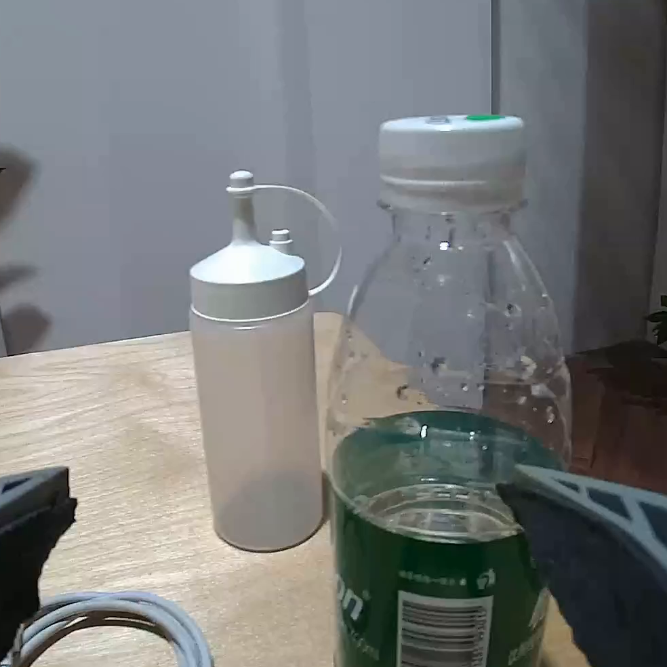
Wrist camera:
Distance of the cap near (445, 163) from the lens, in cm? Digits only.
13.7
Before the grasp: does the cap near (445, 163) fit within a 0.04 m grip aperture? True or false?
True.
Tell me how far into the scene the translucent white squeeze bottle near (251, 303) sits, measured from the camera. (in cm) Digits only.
25.3
